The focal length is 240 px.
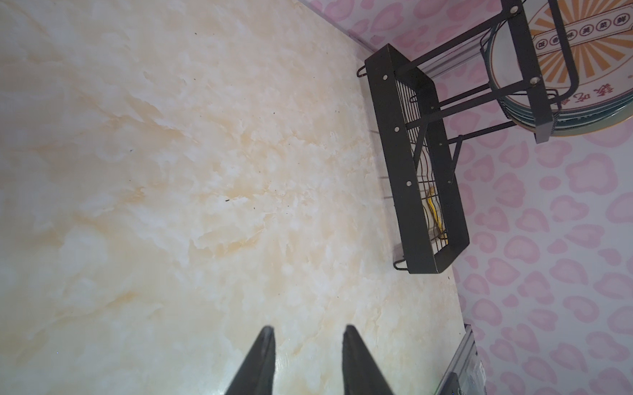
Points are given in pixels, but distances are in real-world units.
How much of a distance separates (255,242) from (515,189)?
28.54 inches

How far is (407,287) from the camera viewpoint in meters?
0.49

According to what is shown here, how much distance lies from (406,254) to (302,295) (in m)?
0.24

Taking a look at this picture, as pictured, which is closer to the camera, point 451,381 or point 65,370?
point 65,370

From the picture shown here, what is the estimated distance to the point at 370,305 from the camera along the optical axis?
0.39 metres

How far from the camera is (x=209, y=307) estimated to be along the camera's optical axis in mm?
213

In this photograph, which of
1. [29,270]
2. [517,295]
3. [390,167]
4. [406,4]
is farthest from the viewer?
[517,295]

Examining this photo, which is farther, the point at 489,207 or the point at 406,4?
the point at 489,207

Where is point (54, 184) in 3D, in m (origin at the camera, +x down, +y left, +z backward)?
(-0.008, 0.177, -0.157)

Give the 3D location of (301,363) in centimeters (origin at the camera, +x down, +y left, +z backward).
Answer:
(17.9, 1.7, -27.5)

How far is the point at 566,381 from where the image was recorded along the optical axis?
0.62 meters

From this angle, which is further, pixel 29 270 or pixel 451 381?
pixel 451 381

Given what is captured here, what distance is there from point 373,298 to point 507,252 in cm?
51.6

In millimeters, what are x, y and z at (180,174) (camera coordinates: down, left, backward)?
(-19, 125, -217)

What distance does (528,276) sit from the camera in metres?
0.66

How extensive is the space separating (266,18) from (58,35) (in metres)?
0.24

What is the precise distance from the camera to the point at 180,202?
0.21 metres

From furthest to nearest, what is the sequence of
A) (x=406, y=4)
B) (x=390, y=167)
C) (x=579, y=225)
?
(x=579, y=225) → (x=406, y=4) → (x=390, y=167)

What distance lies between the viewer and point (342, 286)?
350mm

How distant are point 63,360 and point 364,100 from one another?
20.72 inches

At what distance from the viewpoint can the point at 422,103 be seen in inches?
26.55

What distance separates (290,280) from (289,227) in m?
0.06

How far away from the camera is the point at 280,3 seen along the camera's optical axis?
36.6 centimetres
